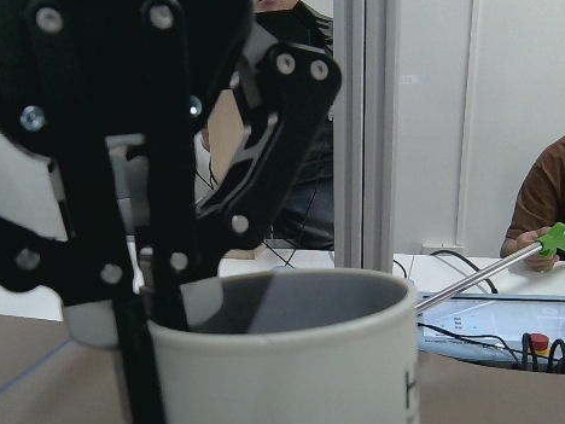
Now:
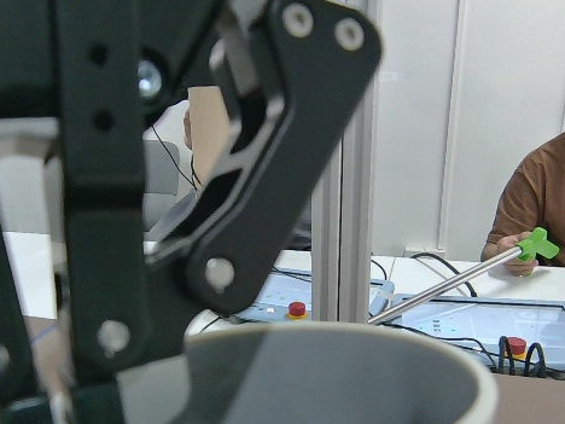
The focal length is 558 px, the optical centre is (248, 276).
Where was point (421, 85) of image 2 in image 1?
[436, 81]
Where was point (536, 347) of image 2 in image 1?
[559, 343]
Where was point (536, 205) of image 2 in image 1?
[555, 200]
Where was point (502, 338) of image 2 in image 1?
[525, 335]
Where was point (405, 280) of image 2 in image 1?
[424, 278]
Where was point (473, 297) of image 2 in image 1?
[494, 294]
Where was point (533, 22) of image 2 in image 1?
[548, 14]
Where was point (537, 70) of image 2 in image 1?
[554, 63]
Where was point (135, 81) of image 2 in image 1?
moved
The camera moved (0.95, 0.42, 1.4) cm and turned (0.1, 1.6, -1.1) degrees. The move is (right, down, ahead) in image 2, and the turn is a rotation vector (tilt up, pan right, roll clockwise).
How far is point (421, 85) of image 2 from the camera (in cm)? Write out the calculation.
Same point in image 1: (436, 81)
Lens distortion: small
Corrected for the turn = (436, 81) rotated by (-0.1, -1.6, 1.1) degrees = (422, 87)
Parallax in y = 87 - 85 = 2 px, too small to triangulate
Depth ≈ 227.7 cm
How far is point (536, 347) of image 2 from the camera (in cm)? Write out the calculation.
Same point in image 1: (559, 343)
Lens distortion: small
Corrected for the turn = (559, 343) rotated by (-0.1, -1.6, 1.1) degrees = (538, 349)
Parallax in x = 538 - 536 = 2 px, too small to triangulate
Depth ≈ 66.0 cm
